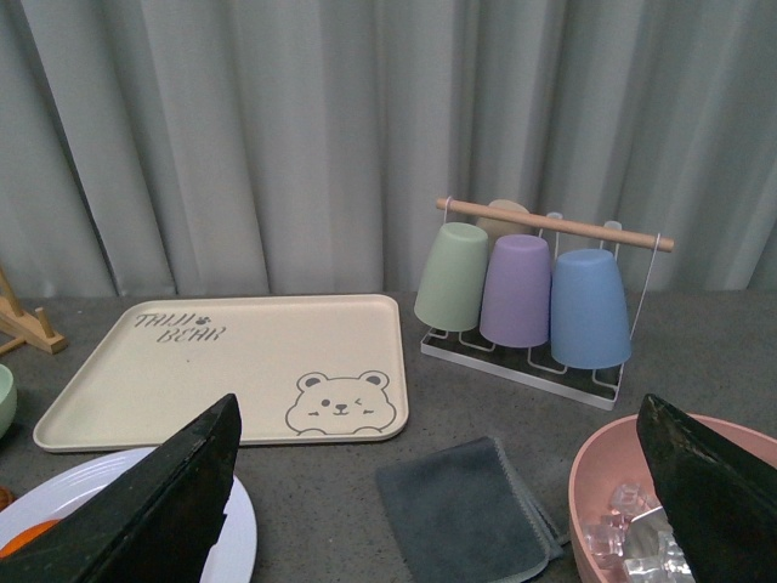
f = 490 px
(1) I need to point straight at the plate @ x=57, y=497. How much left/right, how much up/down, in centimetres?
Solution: That's 28.8 cm to the left and 27.8 cm down.
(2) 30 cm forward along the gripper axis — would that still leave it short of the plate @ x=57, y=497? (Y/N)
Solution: N
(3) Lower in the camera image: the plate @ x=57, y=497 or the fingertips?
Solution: The plate @ x=57, y=497 is lower in the camera image.
